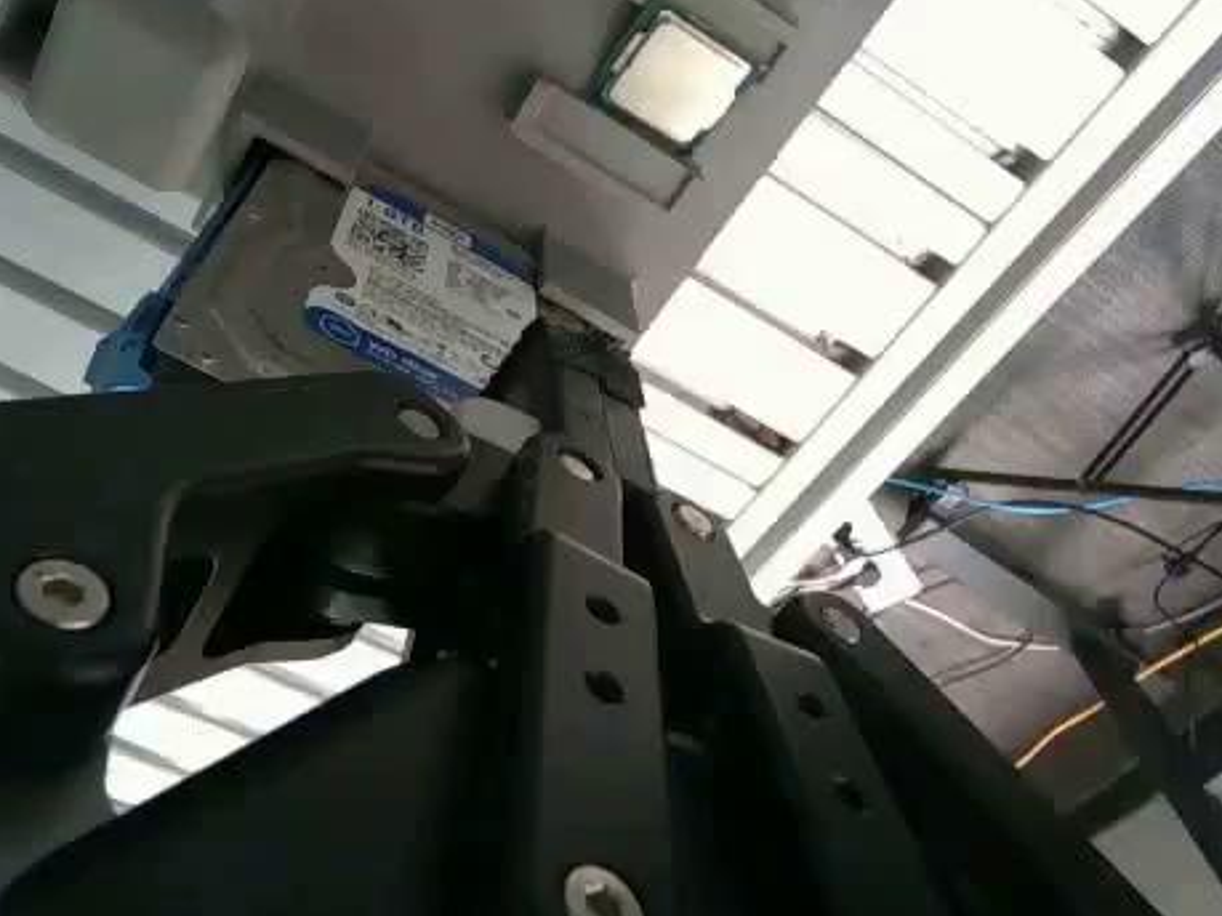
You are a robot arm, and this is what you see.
> Check whether the width of the small square silver processor chip is under 20 mm.
No
